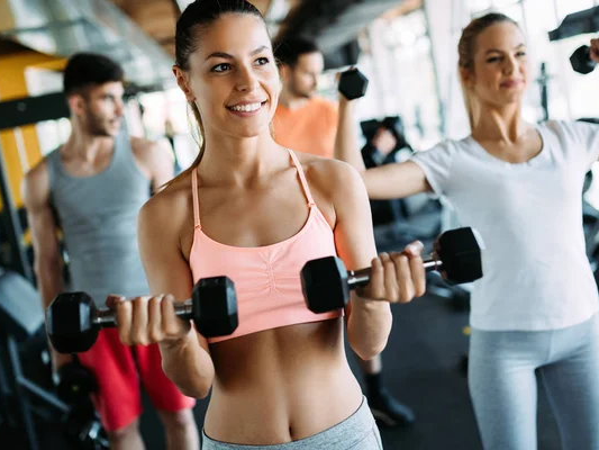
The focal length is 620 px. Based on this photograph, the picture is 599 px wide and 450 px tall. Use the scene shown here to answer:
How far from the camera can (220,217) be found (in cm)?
111

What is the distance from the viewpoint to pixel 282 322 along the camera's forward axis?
1061 mm

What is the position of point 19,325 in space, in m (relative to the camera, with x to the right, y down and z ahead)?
(-1.19, 0.43, 2.65)

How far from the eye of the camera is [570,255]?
1432 mm

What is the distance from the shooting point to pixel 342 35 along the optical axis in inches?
364

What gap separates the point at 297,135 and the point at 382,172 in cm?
114

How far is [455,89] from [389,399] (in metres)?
4.58

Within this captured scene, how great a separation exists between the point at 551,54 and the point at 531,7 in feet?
1.47

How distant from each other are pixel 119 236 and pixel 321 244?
112cm

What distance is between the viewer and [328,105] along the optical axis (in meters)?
2.71

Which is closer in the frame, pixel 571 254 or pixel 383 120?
pixel 571 254

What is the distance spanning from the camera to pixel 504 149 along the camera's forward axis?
59.9 inches

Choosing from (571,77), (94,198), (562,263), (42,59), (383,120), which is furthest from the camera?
(42,59)

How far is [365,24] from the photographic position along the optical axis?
7.90m

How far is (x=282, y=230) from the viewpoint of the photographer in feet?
3.58

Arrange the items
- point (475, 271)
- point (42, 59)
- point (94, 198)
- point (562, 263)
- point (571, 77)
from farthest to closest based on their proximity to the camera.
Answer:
point (42, 59) > point (571, 77) > point (94, 198) > point (562, 263) > point (475, 271)

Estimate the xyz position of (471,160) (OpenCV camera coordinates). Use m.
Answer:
(0.42, -0.16, 1.50)

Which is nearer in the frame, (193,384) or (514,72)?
(193,384)

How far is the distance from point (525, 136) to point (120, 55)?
258 inches

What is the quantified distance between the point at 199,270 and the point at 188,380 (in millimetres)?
189

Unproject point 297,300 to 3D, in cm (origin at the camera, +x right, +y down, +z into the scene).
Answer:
(0, 13, 106)

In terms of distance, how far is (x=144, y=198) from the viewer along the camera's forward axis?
2.08 metres

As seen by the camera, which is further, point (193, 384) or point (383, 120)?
point (383, 120)
